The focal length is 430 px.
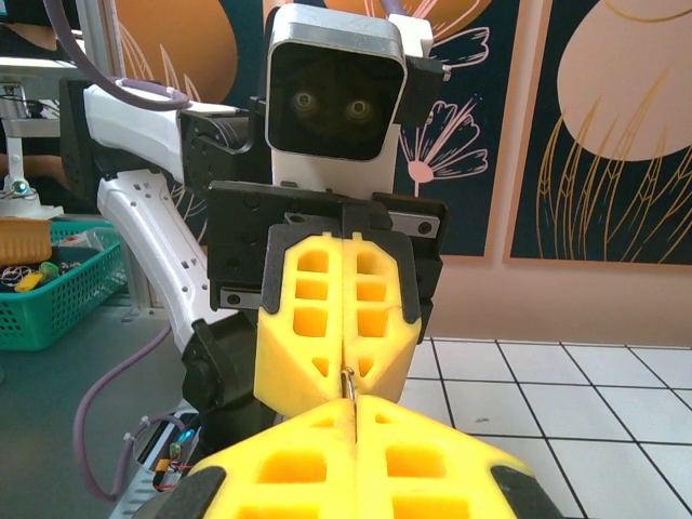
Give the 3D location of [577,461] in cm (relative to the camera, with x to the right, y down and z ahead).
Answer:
(24.4, 20.7, 44.5)

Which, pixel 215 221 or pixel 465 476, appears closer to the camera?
pixel 465 476

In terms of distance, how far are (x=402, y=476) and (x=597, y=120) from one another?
69.9cm

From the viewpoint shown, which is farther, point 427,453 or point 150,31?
point 150,31

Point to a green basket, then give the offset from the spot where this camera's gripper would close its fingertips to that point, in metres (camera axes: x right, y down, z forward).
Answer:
[55, 292], offset (-0.406, 0.005, 0.497)

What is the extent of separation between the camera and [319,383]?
4.48 inches

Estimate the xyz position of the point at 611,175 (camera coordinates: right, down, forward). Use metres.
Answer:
(0.406, -0.135, 0.646)

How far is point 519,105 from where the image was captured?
2.025 feet

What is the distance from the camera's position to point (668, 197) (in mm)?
653

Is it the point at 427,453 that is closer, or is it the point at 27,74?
the point at 427,453

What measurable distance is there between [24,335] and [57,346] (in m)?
0.049

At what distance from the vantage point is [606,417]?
0.507 meters

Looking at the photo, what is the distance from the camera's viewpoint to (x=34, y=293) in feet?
1.816

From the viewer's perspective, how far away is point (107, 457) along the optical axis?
439mm

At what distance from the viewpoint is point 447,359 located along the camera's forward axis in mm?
617

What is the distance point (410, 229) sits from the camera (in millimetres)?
188

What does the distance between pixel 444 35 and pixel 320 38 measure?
1.795ft

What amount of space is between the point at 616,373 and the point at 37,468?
0.709 meters
